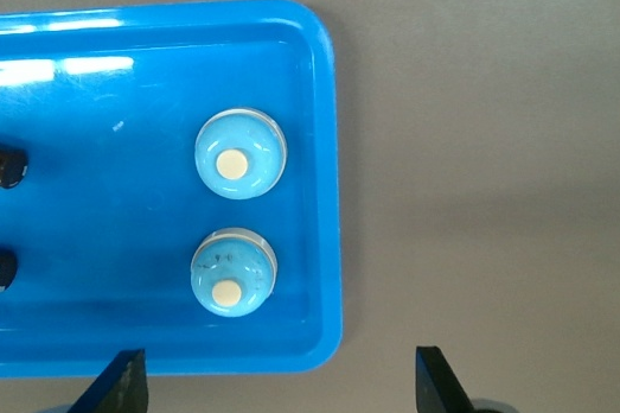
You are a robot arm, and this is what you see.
How far sideways must you move the gripper to be aligned with the blue tray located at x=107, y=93? I need it in mm. left 132 millimeters
Would moving the gripper 90 millimeters in its pointing direction leave it still before the blue tray? Answer yes or no. yes
how far is the blue tray off the gripper line vertically in the hand cam
I need it in mm. up 109 millimeters
